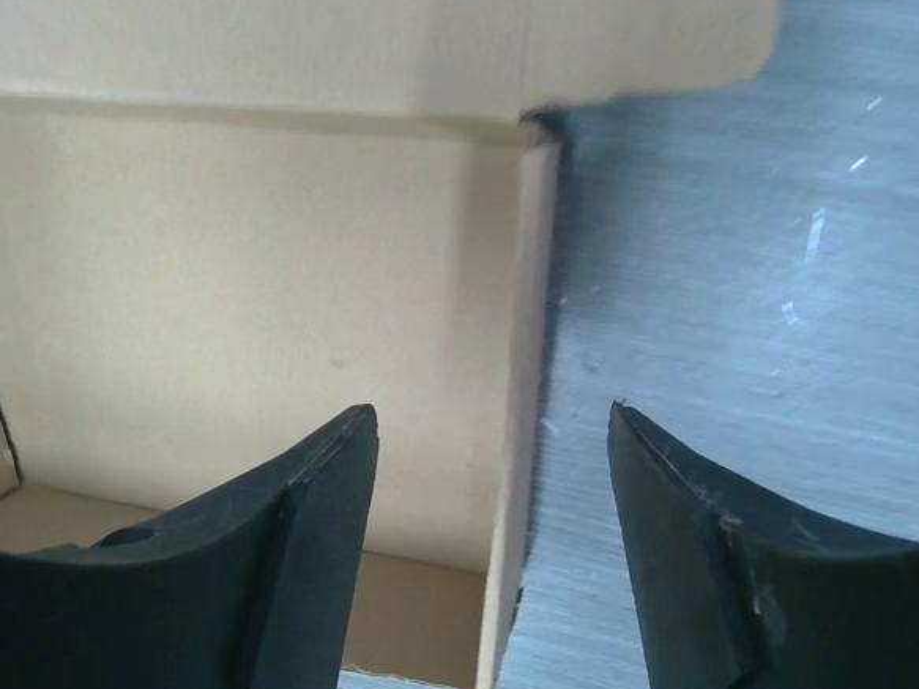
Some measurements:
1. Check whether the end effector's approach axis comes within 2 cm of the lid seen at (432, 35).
no
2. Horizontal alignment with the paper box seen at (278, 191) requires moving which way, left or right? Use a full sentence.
From the hand's current position, the paper box seen at (278, 191) is to the left.
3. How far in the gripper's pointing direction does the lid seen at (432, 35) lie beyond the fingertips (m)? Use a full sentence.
The approach depth from the fingertips to the lid seen at (432, 35) is about 0.13 m.
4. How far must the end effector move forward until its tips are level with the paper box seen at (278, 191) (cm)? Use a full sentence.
Along the tool axis, the paper box seen at (278, 191) sits beyond the tool tip by 11 cm.
